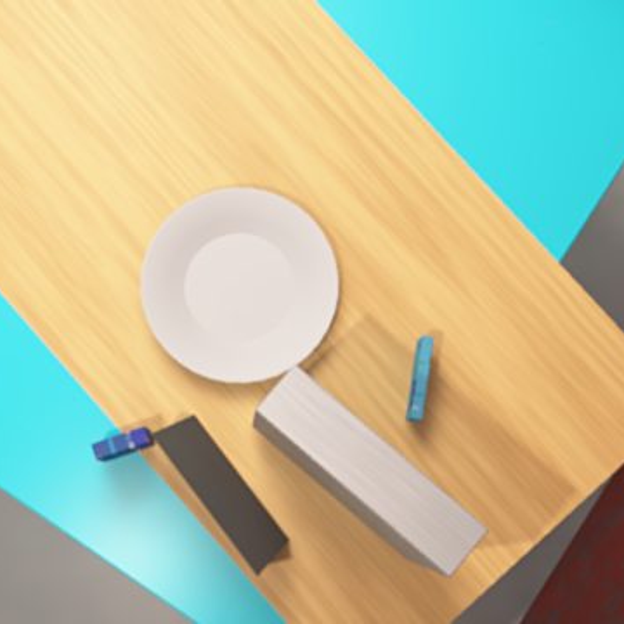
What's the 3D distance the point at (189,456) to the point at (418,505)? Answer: 9 inches
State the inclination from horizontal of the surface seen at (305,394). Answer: 0°
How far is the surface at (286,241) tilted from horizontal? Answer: 25°
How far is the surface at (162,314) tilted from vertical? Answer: 62°
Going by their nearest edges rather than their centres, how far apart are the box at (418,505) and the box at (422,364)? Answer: 2 inches
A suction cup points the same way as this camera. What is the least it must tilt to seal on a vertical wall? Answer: 81°
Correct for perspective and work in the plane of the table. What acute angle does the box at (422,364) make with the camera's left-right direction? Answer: 81°
